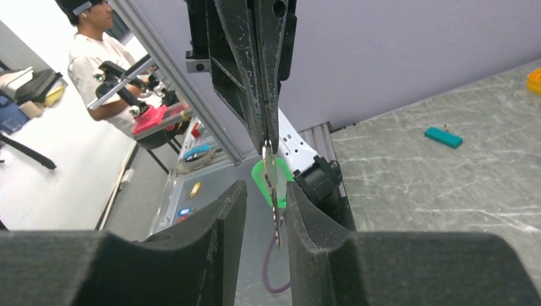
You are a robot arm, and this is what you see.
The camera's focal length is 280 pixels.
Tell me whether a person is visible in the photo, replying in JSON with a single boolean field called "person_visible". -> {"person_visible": true}
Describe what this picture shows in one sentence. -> A tilted view from a gripper's camera shows black gripper fingers in the foreground, another black robotic gripper reaching in from the top, a grey marbled surface with a small teal block, and a person seated in the background.
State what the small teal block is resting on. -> The small teal block is resting on the grey marbled surface.
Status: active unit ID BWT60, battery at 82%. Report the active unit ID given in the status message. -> The active unit ID is BWT60.
